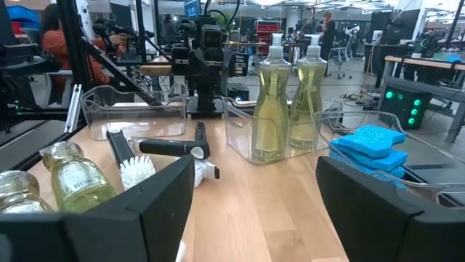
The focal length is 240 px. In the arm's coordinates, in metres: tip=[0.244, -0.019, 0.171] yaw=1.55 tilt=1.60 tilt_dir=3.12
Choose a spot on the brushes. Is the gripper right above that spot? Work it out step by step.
Brushes: pixel (170, 149)
Where the gripper would land: below the image
Error right in the image ~ -0.129 m
Error up in the image ~ 0.323 m
Image right, in the arm's axes = (cos(yaw), sin(yaw)) = (cos(1.55), sin(1.55)) = (0.021, 1.000)
Image up, in the arm's axes = (-sin(yaw), cos(yaw)) = (-1.000, 0.021)
Move = error right * image right + error up * image up = -0.129 * (0.021, 1.000) + 0.323 * (-1.000, 0.021) = (-0.326, -0.122) m
New position = tip + move = (0.244, -0.019) + (-0.326, -0.122) = (-0.082, -0.141) m
Length of the move = sqrt((-0.326)**2 + (-0.122)**2) = 0.348 m
Lined up (within 0.02 m)? 0.348 >= 0.02, so no
